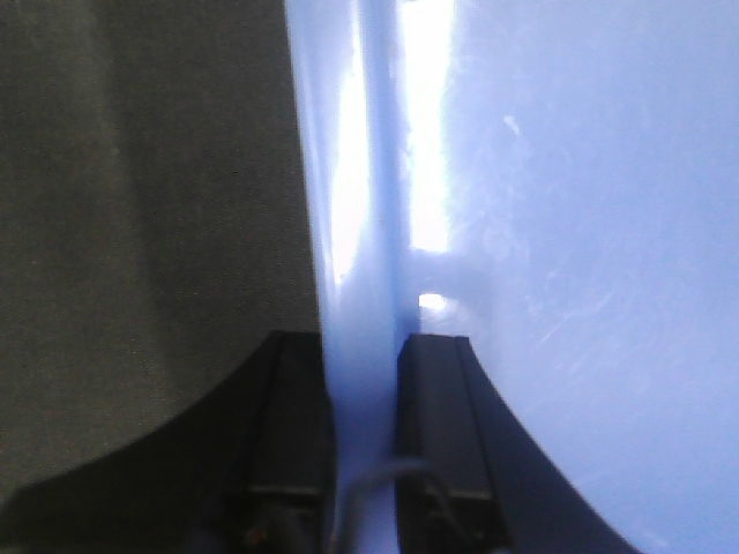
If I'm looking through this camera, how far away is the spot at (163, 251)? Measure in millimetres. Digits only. 258
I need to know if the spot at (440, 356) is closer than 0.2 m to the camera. Yes.
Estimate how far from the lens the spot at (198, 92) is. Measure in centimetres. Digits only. 23.6
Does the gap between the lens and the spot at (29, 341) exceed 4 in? Yes.
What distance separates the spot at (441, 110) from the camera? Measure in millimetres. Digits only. 141
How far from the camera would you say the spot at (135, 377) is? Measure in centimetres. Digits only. 26.5
